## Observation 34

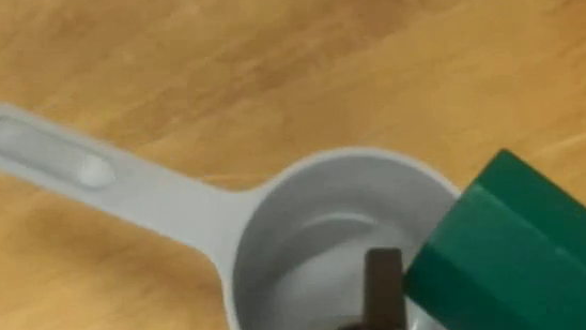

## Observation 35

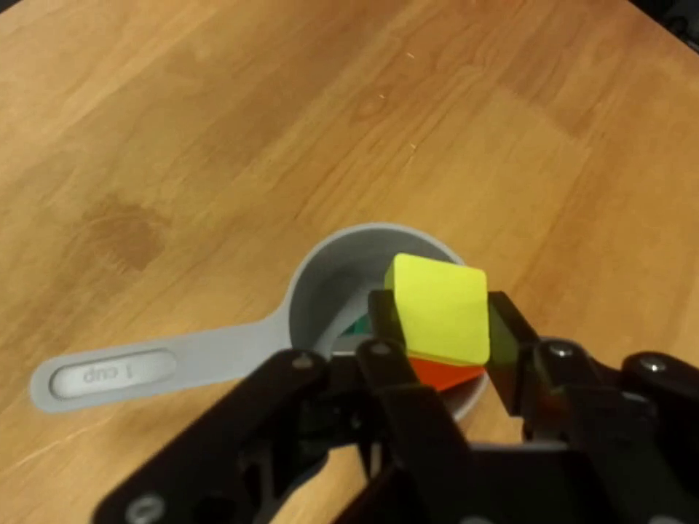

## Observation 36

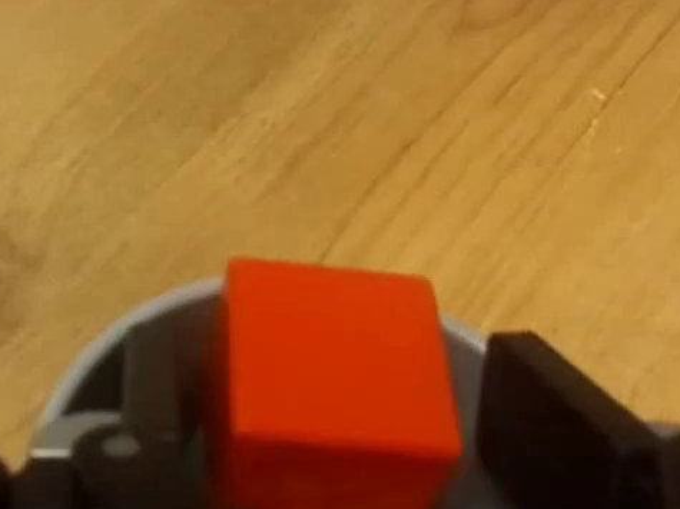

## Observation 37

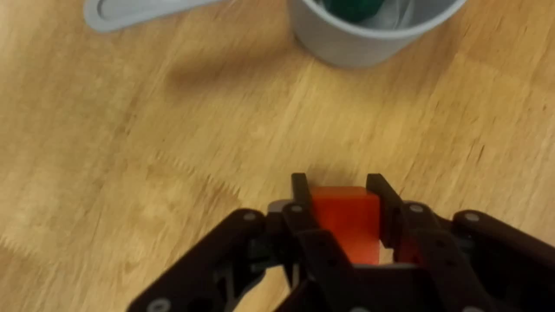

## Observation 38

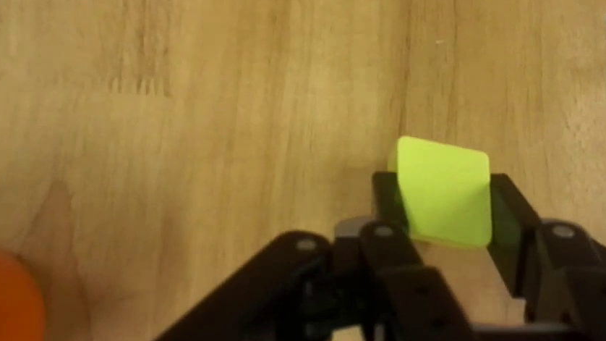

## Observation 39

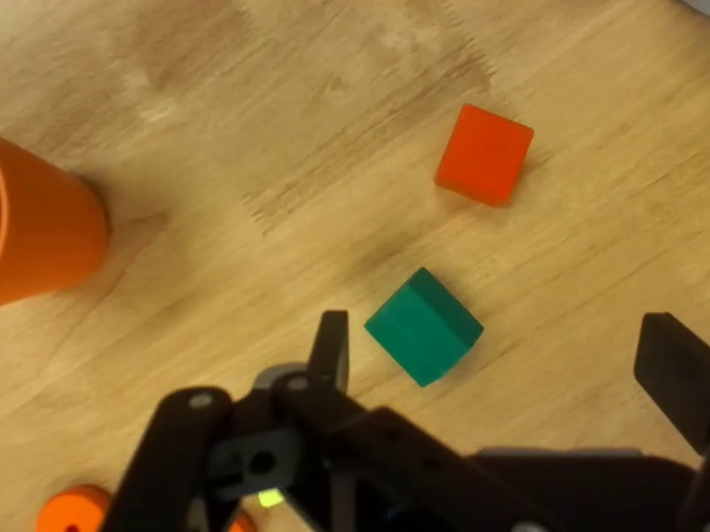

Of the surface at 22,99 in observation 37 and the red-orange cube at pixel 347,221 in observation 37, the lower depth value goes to the red-orange cube at pixel 347,221 in observation 37.
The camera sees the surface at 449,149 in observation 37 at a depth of 18.8 centimeters.
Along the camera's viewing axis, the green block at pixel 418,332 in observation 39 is 22.1 centimeters out.
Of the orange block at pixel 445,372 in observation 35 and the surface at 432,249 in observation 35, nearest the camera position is the orange block at pixel 445,372 in observation 35.
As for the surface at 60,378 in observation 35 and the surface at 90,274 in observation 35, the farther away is the surface at 90,274 in observation 35.
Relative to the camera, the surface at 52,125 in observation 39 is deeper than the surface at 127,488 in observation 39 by 18.5 centimeters.
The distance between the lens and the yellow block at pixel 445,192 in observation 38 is 15.8 centimeters.
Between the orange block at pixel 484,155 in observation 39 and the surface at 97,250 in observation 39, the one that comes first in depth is the orange block at pixel 484,155 in observation 39.
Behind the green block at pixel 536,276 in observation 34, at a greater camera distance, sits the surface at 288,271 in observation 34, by 13.9 centimeters.
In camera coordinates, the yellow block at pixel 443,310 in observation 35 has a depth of 16.2 centimeters.
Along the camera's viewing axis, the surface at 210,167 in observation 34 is 30.3 centimeters out.
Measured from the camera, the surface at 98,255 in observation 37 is 18.0 centimeters away.
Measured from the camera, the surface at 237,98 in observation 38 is 20.1 centimeters away.
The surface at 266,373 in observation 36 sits 15.7 centimeters from the camera.
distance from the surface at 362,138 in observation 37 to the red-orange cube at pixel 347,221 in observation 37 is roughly 6.2 centimeters
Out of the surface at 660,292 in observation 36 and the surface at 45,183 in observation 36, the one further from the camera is the surface at 660,292 in observation 36.
